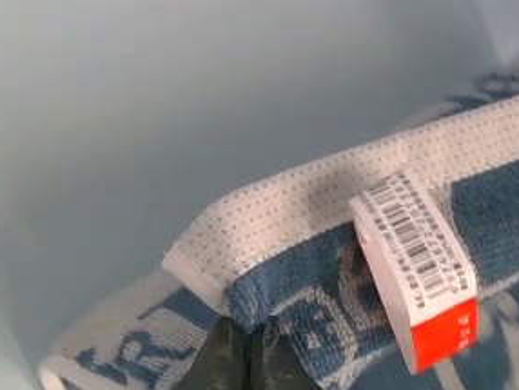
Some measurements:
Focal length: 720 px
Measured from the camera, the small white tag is 5.4 inches away.
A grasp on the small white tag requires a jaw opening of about 0.7 inches.
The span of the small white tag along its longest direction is 1.5 inches.
